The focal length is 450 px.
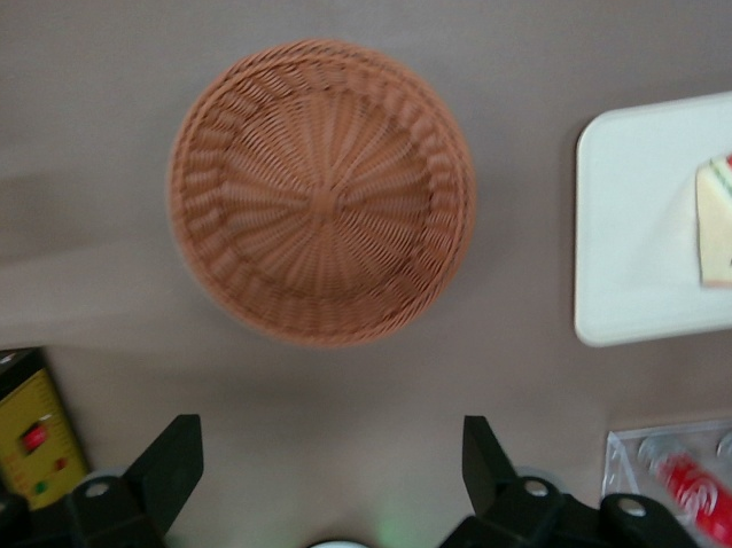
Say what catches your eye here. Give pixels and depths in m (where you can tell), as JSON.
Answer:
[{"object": "basket", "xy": [324, 193], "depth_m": 0.461}, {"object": "tray", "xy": [643, 229], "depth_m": 0.491}, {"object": "sandwich", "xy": [717, 221]}]

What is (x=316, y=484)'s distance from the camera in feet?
1.996

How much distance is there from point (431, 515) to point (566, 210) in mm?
459

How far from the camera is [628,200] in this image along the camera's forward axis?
18.87 inches

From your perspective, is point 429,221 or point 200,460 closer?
point 200,460

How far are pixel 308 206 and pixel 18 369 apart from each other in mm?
370

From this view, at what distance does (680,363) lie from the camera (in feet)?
1.812

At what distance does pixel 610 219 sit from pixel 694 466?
327 millimetres

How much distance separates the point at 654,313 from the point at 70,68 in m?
0.683

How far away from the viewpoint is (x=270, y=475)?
0.602 meters

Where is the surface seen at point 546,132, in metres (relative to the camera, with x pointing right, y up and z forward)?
(0.186, 0.145, 0.456)

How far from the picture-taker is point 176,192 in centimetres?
41.5

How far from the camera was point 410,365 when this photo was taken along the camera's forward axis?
1.793 feet

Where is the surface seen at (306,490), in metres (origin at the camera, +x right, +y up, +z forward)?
(-0.082, -0.301, 0.612)

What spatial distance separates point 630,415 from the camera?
0.578 metres

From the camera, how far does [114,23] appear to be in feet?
1.372

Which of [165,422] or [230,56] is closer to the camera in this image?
[230,56]

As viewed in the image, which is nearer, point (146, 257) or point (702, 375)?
point (146, 257)
